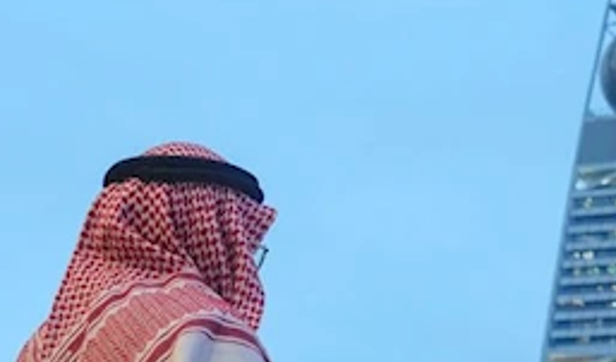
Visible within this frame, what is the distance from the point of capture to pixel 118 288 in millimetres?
3029

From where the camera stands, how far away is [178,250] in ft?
10.1

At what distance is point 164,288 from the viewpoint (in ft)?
9.69

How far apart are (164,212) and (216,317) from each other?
300mm

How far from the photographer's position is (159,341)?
279 centimetres

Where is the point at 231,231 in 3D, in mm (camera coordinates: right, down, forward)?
(-121, 79, 3073)

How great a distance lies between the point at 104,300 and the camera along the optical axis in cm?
303

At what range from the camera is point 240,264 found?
307 cm

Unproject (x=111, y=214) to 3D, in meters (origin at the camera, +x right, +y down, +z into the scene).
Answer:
(-0.31, 0.05, 3.12)

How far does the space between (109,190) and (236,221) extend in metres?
0.23

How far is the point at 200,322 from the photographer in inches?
110

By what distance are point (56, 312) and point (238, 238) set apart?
1.15 ft

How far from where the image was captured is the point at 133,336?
2.86 meters

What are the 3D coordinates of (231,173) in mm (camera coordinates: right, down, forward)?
(-120, -11, 3067)

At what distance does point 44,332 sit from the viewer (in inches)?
126
